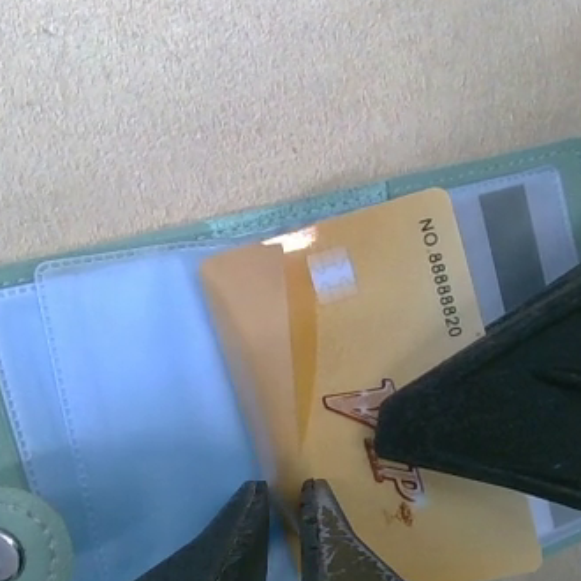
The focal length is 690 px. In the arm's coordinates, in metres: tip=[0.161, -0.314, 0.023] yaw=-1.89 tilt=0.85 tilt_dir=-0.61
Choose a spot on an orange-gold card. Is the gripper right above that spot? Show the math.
Orange-gold card: at (379, 305)
Spot straight below the gripper: (274, 490)
Offset right in the image ≈ 0.021 m
Offset up in the image ≈ 0.041 m
Image right, in the arm's axes = (cos(yaw), sin(yaw)) = (cos(-1.89), sin(-1.89)) = (-0.314, -0.949)
Image up, in the arm's axes = (-sin(yaw), cos(yaw)) = (0.949, -0.314)
Move = offset right × image right + offset up × image up = 0.021 × (-0.314, -0.949) + 0.041 × (0.949, -0.314) = (0.032, -0.033) m
Target = tip + move = (0.161, -0.314) + (0.032, -0.033) = (0.193, -0.347) m
Length of the move = √(0.032² + (-0.033)²) = 0.046 m
Lined up (within 0.02 m)? 0.046 ≥ 0.02, so no
